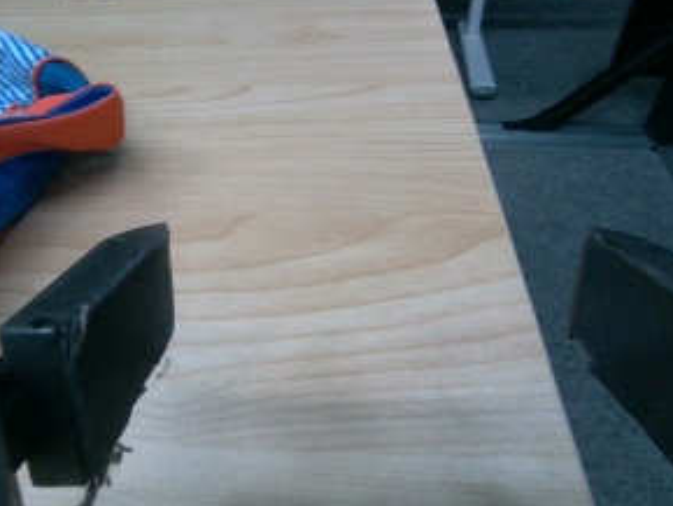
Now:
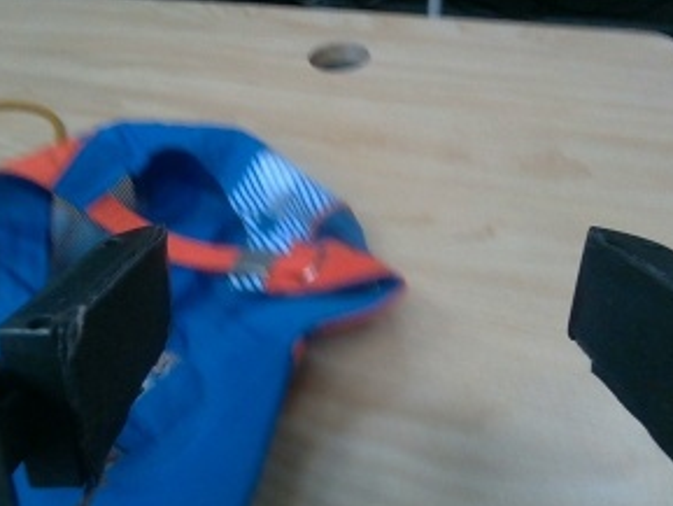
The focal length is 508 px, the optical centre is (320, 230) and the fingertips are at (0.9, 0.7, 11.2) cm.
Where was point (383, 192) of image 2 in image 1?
[136, 77]
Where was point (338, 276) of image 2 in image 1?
[45, 107]
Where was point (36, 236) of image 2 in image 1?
out of view
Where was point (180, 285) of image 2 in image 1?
out of view
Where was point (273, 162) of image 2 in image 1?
out of view
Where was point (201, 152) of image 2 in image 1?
out of view
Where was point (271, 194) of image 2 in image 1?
out of view
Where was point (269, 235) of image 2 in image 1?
out of view
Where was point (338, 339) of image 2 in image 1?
[72, 187]
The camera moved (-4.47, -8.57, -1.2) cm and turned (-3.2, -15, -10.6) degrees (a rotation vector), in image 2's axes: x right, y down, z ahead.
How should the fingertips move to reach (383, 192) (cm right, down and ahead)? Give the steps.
Match in image 1: (136, 77)
Lens distortion: small
Without the rotation = (136, 77) rotated by (3.2, 15, 10.6) degrees = (306, 36)
Shift in y = 36 - 192 = -156 px
Pixels from centre = 36 - 230 = -194 px
Depth = (focal length · move down - pixels from centre · move ahead) / shift = (508 · (-8.57) - (-194) · (-1.2)) / (-156) = (-4353.56 - 232.8) / (-156) = -4586.36 / (-156) = 29.4 cm
Right of the camera = (x - centre x) · depth / focal length = (383 - 320) · 29.4 / 508 = 3.6 cm
Down from the camera = (y - centre y) · depth / focal length = (192 - 230) · 29.4 / 508 = -2.2 cm
From the fingertips = (right, down, depth) - fingertips = (3.6, -2.2, 29.4) - (0.9, 0.7, 11.2) = (2.7, -2.9, 18.2) cm
Would closing now pinch that exact spot? no
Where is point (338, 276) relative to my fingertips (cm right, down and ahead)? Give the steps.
Match in image 1: (45, 107)
Lens distortion: small
Without the rotation = (45, 107) rotated by (3.2, 15, 10.6) degrees = (222, 56)
Shift in y = 56 - 276 = -220 px
Pixels from centre = 56 - 230 = -174 px
Depth = (focal length · move down - pixels from centre · move ahead) / shift = (508 · (-8.57) - (-174) · (-1.2)) / (-220) = (-4353.56 - 208.8) / (-220) = -4562.36 / (-220) = 20.7 cm
Right of the camera = (x - centre x) · depth / focal length = (338 - 320) · 20.7 / 508 = 0.7 cm
Down from the camera = (y - centre y) · depth / focal length = (276 - 230) · 20.7 / 508 = 1.9 cm
From the fingertips = (right, down, depth) - fingertips = (0.7, 1.9, 20.7) - (0.9, 0.7, 11.2) = (-0.2, 1.2, 9.5) cm
Would closing now pinch that exact spot? no
